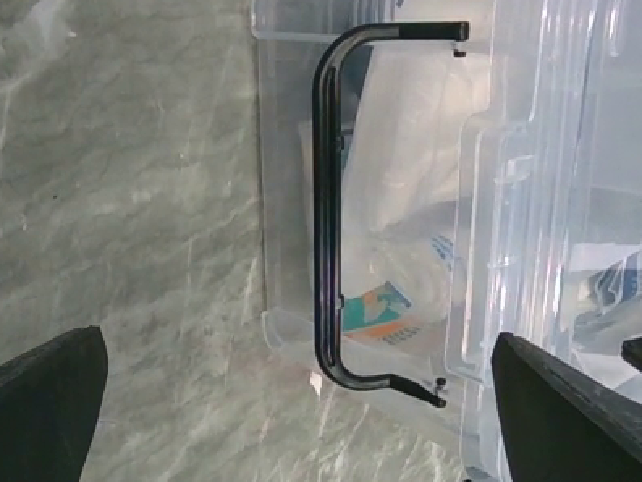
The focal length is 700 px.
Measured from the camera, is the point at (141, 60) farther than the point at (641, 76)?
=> yes
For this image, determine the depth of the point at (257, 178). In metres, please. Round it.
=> roughly 0.27 meters
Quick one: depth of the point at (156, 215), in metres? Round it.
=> roughly 0.24 meters
